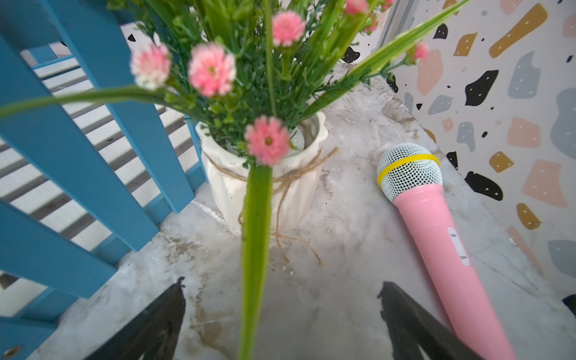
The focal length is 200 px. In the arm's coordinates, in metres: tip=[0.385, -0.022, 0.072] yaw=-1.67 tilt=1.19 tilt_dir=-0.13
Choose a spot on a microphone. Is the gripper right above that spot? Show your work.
Microphone: pixel (409, 168)
Going straight down, the gripper lands at: (278, 316)
Offset right in the image ≈ 0.105 m
Offset up in the image ≈ 0.094 m
Image right, in the arm's axes = (cos(yaw), sin(yaw)) = (cos(-1.67), sin(-1.67)) = (-0.099, -0.995)
Image up, in the arm's axes = (-sin(yaw), cos(yaw)) = (0.995, -0.099)
Move = offset right * image right + offset up * image up = 0.105 * (-0.099, -0.995) + 0.094 * (0.995, -0.099) = (0.083, -0.114) m
Target = tip + move = (0.385, -0.022) + (0.083, -0.114) = (0.468, -0.136) m
Distance to move = sqrt(0.083^2 + (-0.114)^2) = 0.141 m
Lined up (within 0.02 m)? 0.141 >= 0.02, so no
